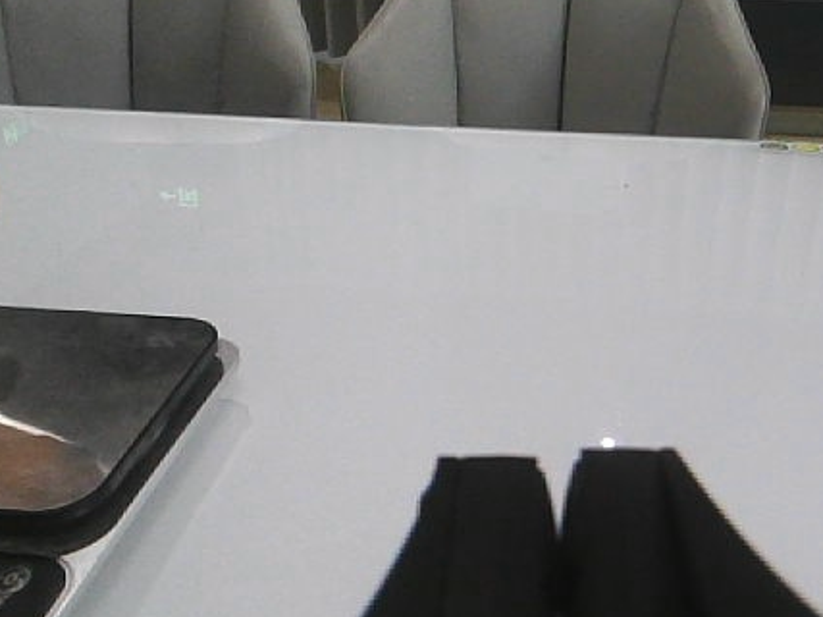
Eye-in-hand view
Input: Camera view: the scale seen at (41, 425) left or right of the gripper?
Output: Left
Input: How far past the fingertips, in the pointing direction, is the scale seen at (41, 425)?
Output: 231 mm
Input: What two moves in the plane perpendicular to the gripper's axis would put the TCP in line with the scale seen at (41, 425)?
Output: 199 mm to the left and 120 mm down
